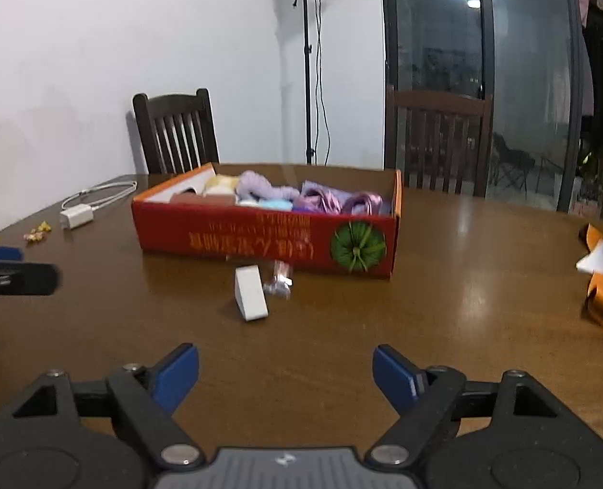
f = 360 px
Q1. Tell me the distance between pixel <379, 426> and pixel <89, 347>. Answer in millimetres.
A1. Just about 252 mm.

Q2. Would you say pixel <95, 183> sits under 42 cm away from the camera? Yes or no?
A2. No.

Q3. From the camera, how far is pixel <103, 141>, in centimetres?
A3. I'd estimate 86.7 cm.

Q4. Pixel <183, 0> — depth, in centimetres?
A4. It's about 104.1 cm away.

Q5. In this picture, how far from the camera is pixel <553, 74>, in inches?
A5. 60.0 in.

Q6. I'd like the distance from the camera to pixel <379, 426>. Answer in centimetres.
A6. The camera is 20.3 cm from pixel <379, 426>.

